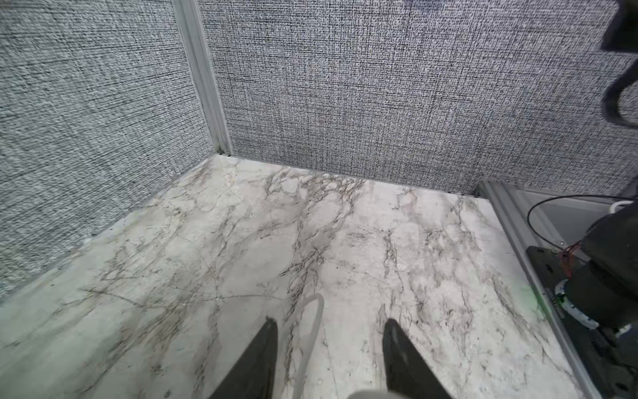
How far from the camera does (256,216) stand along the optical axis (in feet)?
1.382

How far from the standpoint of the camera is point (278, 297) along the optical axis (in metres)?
0.302

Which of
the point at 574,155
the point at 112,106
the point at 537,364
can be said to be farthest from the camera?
the point at 574,155

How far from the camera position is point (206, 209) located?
1.408ft

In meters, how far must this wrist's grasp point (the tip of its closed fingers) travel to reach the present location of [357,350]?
0.198

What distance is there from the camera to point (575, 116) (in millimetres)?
437

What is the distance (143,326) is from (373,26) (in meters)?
0.579

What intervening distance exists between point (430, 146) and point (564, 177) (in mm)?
298

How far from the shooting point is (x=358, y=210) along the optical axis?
0.443 m

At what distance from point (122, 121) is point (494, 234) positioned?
0.714 meters

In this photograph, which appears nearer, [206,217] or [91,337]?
[91,337]

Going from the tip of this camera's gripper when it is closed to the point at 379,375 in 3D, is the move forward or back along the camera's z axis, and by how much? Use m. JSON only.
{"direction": "forward", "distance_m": 0.144}

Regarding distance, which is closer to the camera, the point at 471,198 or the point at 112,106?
the point at 112,106

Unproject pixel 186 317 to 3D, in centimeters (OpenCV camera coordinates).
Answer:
(-17.5, 13.3, 27.8)

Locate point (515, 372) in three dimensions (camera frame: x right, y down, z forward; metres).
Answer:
(0.209, 0.175, 0.246)

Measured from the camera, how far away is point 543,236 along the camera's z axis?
40.2cm

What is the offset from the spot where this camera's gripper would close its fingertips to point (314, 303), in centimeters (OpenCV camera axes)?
(-1.5, 7.4, 20.2)

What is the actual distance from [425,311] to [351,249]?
0.132 m

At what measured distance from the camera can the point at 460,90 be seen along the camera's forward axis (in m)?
0.457

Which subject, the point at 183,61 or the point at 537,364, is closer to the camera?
the point at 537,364

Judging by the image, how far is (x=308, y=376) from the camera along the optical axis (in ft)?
0.777

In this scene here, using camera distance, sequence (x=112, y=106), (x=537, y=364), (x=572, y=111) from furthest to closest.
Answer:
(x=572, y=111)
(x=112, y=106)
(x=537, y=364)

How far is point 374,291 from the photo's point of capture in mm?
314

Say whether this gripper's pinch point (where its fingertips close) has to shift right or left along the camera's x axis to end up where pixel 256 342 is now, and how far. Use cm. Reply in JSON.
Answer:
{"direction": "left", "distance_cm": 2.5}

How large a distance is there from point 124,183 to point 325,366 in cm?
47.6

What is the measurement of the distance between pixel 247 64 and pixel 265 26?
0.087m

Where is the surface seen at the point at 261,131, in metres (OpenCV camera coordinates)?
(-0.176, -0.182, 0.607)
